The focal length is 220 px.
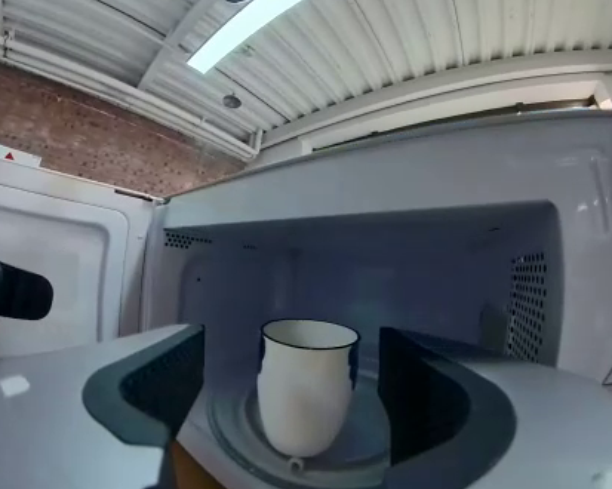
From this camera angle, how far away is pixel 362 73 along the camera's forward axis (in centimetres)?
190.5

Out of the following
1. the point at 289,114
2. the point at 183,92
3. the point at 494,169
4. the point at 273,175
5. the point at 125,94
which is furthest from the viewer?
the point at 289,114

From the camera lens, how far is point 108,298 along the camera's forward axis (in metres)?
0.167

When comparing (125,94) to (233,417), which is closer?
(233,417)

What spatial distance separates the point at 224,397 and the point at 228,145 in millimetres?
3184

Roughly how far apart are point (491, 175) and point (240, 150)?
129.91 inches

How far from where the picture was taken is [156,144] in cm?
220.9

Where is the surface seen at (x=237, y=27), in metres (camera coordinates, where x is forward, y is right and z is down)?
(1.096, -0.450, -1.488)

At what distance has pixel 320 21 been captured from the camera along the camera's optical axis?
133.1 cm

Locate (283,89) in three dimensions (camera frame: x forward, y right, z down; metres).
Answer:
(2.196, -0.233, -1.755)

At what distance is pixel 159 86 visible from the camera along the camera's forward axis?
195.0cm

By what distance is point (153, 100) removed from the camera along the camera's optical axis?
1.819 m

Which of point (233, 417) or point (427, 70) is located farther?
point (427, 70)

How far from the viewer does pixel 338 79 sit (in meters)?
2.010

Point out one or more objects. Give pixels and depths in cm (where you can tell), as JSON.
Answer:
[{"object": "round turntable", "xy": [325, 476]}, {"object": "white cup", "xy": [307, 388], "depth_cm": 13.4}]

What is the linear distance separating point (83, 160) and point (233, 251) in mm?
2675

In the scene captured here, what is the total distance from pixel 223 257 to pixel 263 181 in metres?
0.166

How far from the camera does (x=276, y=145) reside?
302.8 cm
